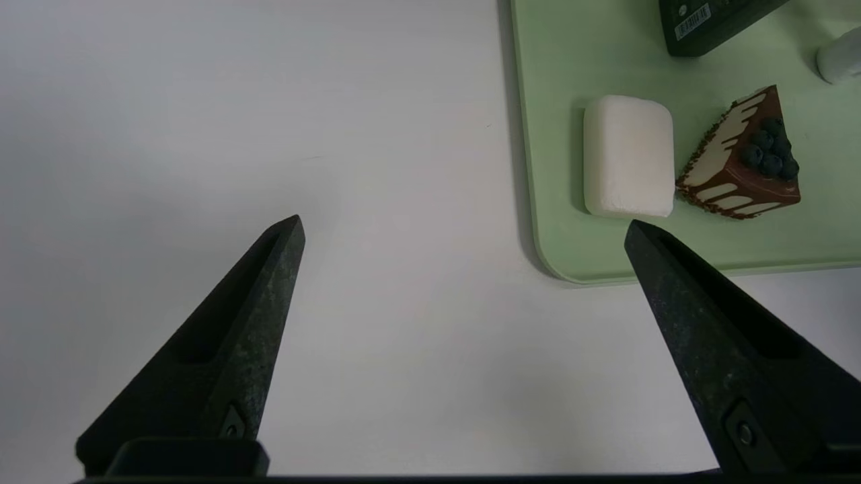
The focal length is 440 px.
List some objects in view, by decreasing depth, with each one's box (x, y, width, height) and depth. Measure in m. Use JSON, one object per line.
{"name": "green tray", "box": [512, 0, 349, 284], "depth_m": 0.331}
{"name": "white rounded block", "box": [583, 95, 92, 123], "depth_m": 0.297}
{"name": "chocolate cake slice", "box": [676, 85, 124, 134], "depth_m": 0.294}

